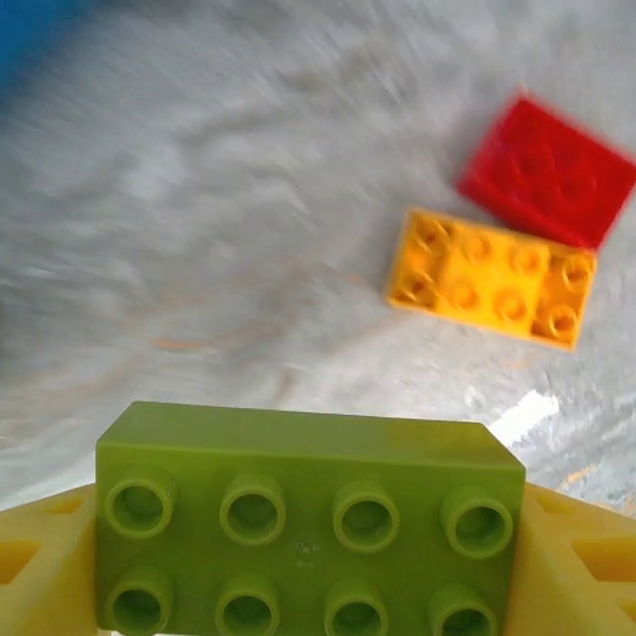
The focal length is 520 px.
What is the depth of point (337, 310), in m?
0.188
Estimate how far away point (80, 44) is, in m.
0.184
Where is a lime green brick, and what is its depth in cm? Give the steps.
Location: (248, 522)
Opposite edges: (97, 519), (516, 519)
Apparent size = 516 - 97 = 419 px
True size ≈ 6.1 cm
Depth = focal length * true size / apparent size = 520 * 6.1 / 419 = 7.6 cm
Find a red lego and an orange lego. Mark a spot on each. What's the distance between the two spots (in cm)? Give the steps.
Red lego: pixel (542, 172), depth ≈ 16.3 cm
Orange lego: pixel (513, 284), depth ≈ 16.7 cm
Gap across the image ≈ 3.6 cm
Depth gap = 16.7 - 16.3 = 0.4 cm
Total distance = sqrt(gap across the image^2 + depth gap^2) = sqrt(3.6^2 + 0.4^2) = 3.6 cm
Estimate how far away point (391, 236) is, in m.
0.186
